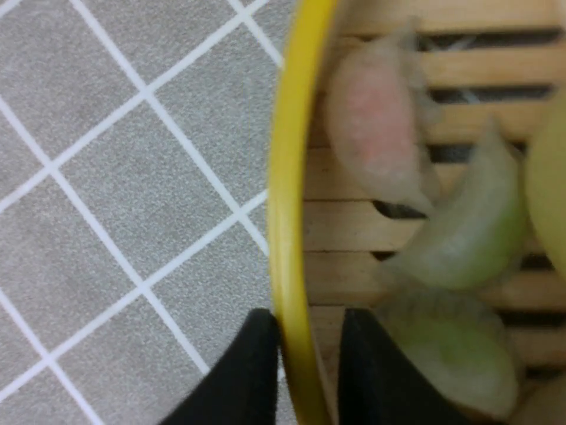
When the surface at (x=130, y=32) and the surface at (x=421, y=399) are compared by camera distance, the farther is the surface at (x=130, y=32).
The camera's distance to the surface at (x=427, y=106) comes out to 128 millimetres.
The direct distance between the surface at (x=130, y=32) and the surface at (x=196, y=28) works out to 20 millimetres.
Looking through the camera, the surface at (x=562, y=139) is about 103 millimetres away.
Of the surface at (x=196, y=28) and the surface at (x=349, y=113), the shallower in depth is the surface at (x=349, y=113).
